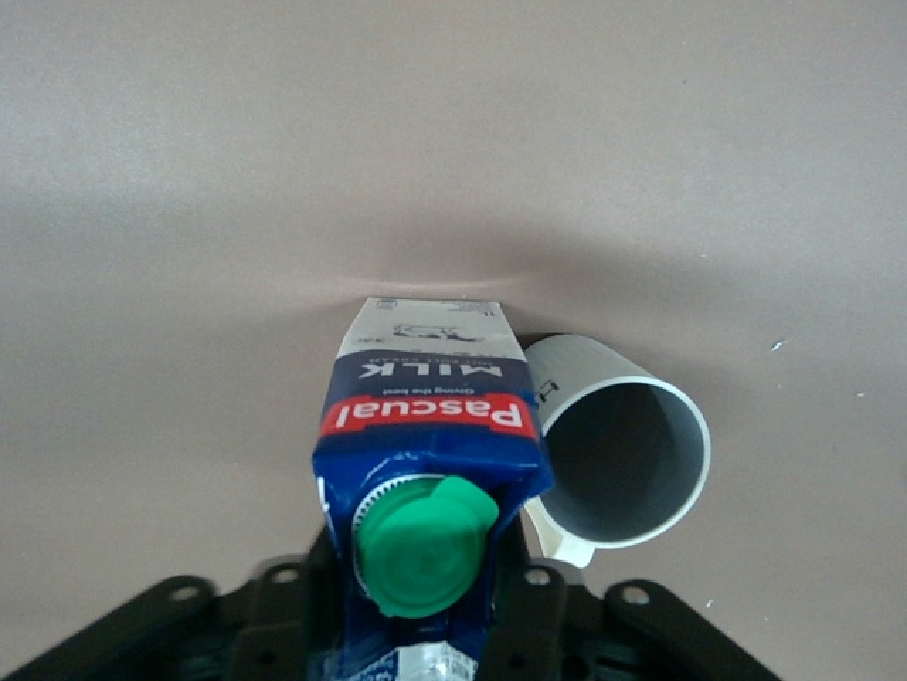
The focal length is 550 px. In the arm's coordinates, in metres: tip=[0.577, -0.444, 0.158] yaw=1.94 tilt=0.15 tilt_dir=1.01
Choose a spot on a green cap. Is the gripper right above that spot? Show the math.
Green cap: at (420, 538)
Where the gripper would land: (423, 554)
Gap right in the image ≈ -0.001 m
Gap up in the image ≈ 0.028 m
Image right, in the arm's axes = (cos(yaw), sin(yaw)) = (cos(1.94), sin(1.94)) = (-0.361, 0.933)
Image up, in the arm's axes = (-sin(yaw), cos(yaw)) = (-0.933, -0.361)
Move = gap right * image right + gap up * image up = -0.001 * (-0.361, 0.933) + 0.028 * (-0.933, -0.361) = (-0.026, -0.011) m
Target = tip + move = (0.577, -0.444) + (-0.026, -0.011) = (0.551, -0.455) m
Length of the move = sqrt((-0.026)^2 + (-0.011)^2) = 0.028 m
Lined up (within 0.02 m)? 0.028 >= 0.02, so no
